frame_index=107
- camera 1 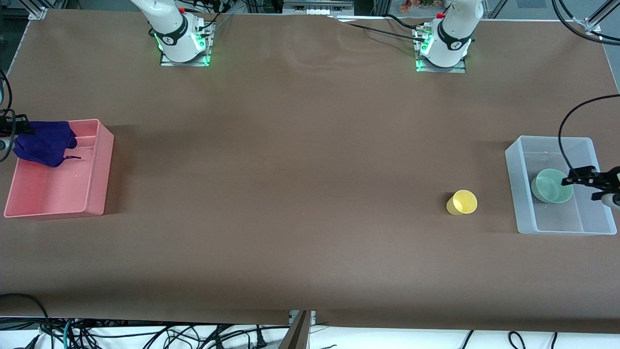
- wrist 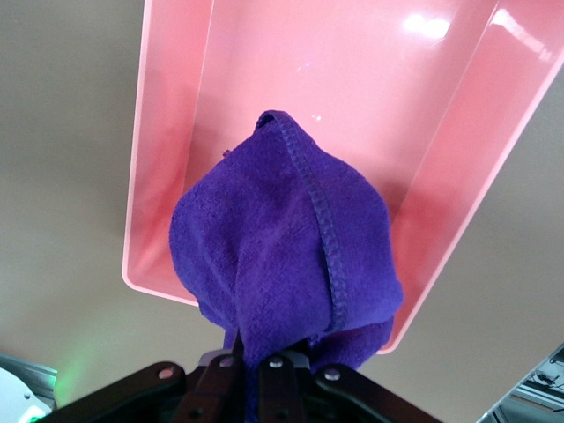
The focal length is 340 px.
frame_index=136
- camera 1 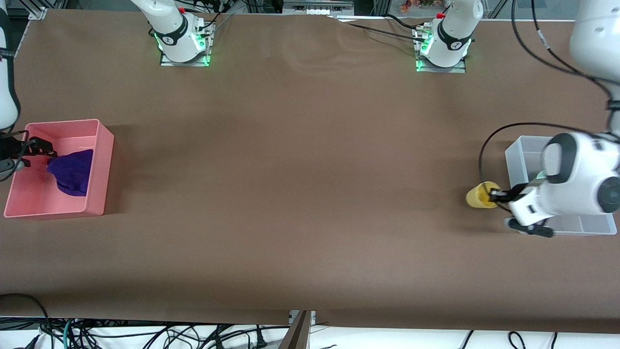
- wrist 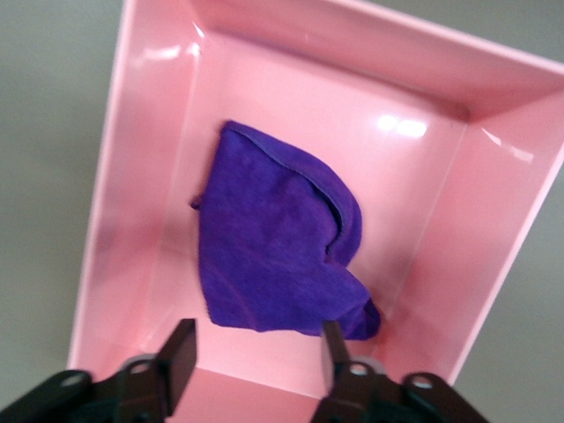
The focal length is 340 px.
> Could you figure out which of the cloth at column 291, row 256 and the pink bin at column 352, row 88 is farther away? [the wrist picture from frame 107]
pink bin
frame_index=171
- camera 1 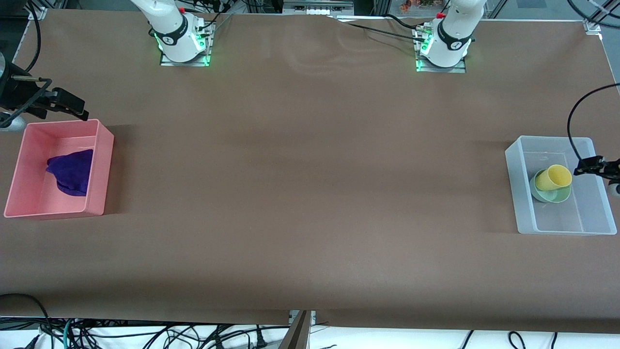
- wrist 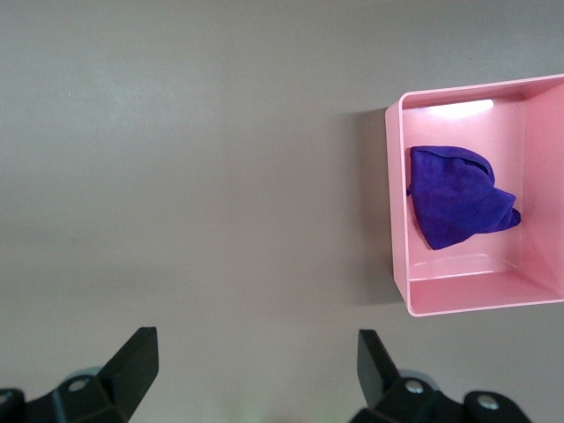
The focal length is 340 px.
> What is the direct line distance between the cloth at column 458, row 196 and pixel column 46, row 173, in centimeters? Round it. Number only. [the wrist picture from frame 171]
67
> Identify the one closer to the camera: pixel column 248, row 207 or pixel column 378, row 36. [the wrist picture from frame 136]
pixel column 378, row 36
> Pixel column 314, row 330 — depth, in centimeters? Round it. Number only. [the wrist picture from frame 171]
62
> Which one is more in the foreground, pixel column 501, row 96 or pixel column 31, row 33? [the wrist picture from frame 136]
pixel column 501, row 96
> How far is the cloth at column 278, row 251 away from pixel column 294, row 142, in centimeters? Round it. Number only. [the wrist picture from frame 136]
9
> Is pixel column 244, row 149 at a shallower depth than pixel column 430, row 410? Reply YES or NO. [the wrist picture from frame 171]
NO
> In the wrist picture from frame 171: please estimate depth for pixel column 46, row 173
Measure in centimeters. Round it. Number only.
56
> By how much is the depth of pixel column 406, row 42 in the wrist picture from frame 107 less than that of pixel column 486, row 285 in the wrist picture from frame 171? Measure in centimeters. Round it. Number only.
27
